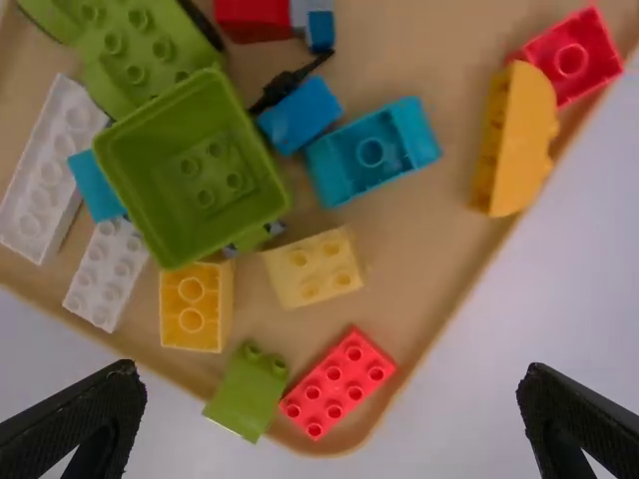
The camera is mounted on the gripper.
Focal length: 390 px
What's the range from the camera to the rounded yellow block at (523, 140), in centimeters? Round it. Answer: Somewhere near 16cm.
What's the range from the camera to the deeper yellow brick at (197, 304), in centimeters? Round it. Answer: Somewhere near 20cm.
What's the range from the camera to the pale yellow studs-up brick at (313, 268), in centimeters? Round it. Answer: Somewhere near 19cm.
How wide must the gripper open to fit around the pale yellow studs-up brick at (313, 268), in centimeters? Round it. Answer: Around 3cm, I'd say.
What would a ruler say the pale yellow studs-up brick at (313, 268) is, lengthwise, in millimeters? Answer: Approximately 46mm.
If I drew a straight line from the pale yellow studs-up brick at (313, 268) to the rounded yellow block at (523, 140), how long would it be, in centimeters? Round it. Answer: About 11cm.
